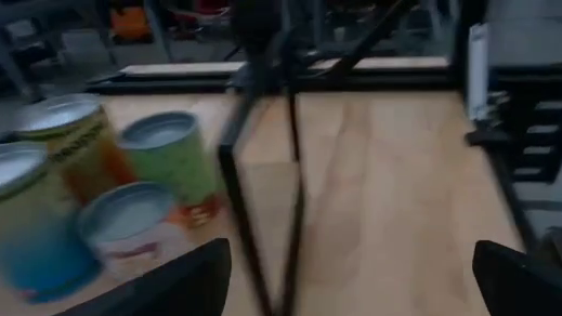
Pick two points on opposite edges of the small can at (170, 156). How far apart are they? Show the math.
Physical size ≈ 10.2 cm
Opposite edges: (150, 115), (203, 222)
Apparent size = √((203 - 150)² + (222 - 115)²) = 119 px
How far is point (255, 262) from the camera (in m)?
0.184
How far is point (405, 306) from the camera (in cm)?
29.4
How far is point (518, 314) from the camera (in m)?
0.086
